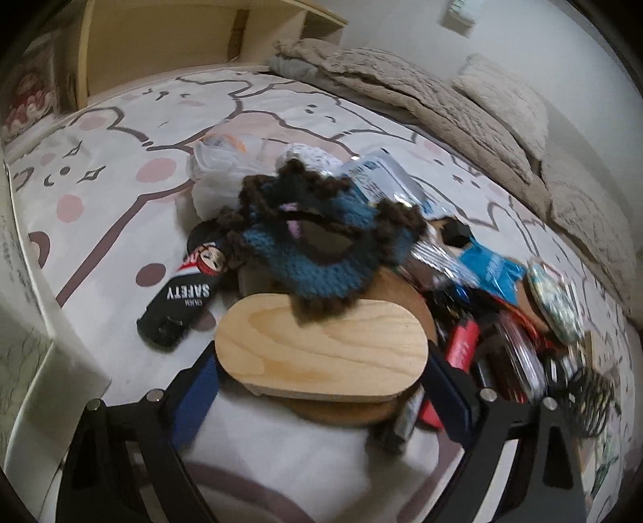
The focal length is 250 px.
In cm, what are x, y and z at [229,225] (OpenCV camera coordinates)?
(-4.6, -2.6, 12.0)

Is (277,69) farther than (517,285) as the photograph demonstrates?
Yes

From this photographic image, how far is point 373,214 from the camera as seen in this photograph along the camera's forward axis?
104 mm

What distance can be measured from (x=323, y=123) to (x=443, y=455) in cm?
45.5

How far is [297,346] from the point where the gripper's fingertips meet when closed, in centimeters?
3.7

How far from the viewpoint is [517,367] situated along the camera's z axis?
0.388 feet

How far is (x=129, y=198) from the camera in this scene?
0.16m

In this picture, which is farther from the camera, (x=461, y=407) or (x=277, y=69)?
(x=277, y=69)

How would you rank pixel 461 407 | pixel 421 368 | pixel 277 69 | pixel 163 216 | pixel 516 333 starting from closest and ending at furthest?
pixel 461 407
pixel 421 368
pixel 516 333
pixel 163 216
pixel 277 69

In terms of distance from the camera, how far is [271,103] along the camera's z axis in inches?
14.48

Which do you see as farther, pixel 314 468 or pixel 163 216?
pixel 163 216

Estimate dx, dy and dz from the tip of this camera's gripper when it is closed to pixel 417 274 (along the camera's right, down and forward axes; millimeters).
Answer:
(61, -36, 14)

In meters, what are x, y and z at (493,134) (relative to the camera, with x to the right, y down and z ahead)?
(0.477, -0.387, 0.464)

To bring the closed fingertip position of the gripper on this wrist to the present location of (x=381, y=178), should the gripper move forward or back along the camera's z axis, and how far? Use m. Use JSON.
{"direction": "forward", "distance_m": 0.065}

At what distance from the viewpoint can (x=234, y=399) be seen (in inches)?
4.06

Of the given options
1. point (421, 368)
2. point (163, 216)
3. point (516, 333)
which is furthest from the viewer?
point (163, 216)

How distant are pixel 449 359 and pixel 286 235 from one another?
0.391 ft

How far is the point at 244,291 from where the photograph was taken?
0.448 ft

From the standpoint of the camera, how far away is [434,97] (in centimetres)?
47.0

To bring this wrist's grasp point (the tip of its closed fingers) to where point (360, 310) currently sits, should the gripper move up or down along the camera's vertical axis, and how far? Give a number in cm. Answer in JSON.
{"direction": "up", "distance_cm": 2.0}

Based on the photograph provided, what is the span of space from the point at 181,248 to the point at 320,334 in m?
0.11

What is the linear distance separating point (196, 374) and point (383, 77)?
2.314 ft

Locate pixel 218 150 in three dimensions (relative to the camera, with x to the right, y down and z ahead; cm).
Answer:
(-6.4, -8.0, 13.4)

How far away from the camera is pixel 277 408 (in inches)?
4.17

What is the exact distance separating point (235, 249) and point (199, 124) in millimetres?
273

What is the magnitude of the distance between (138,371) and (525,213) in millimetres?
668

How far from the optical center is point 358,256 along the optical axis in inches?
4.02
